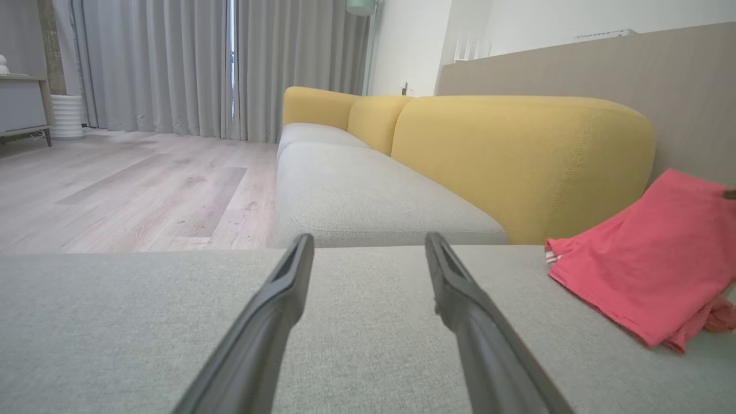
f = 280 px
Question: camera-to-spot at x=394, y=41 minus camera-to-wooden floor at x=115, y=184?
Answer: It's 0.99 metres farther away.

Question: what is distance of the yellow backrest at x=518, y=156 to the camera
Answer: The yellow backrest at x=518, y=156 sits about 0.75 metres away.

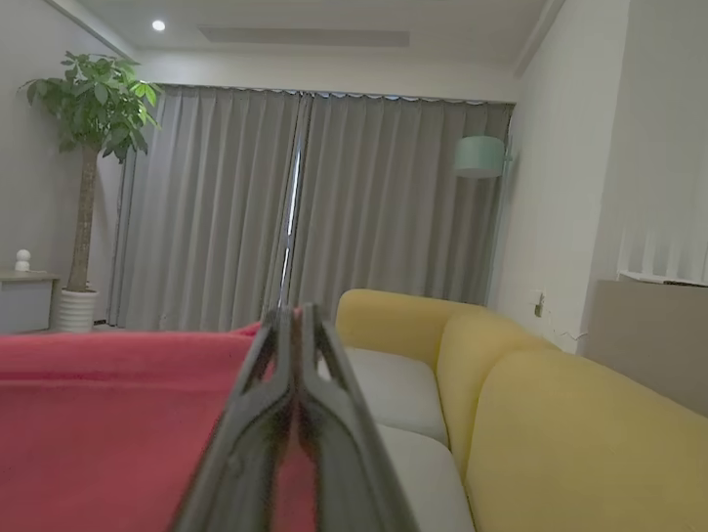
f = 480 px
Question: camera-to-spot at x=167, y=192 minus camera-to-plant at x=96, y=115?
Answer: It's 0.88 metres farther away.

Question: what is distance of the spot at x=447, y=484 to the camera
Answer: The spot at x=447, y=484 sits about 1.14 metres away.

